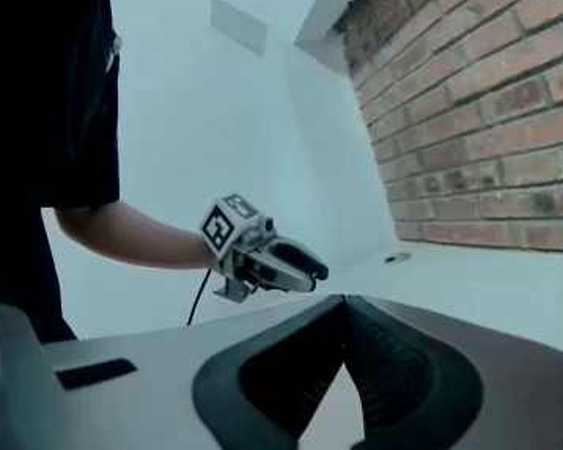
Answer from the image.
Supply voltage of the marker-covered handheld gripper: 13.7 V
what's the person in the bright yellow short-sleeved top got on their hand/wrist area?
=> The top is black, not yellow; a device with black-and-white square markers
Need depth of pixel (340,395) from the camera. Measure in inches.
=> 9.3 inches.
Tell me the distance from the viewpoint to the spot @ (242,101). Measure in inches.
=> 27.9 inches.
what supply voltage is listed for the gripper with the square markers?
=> 13.7 V
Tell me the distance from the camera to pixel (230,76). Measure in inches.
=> 27.6 inches.
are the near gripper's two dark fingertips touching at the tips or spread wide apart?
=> touching at the tips
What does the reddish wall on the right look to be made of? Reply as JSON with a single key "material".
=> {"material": "brick"}
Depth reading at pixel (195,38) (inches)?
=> 26.6 inches.
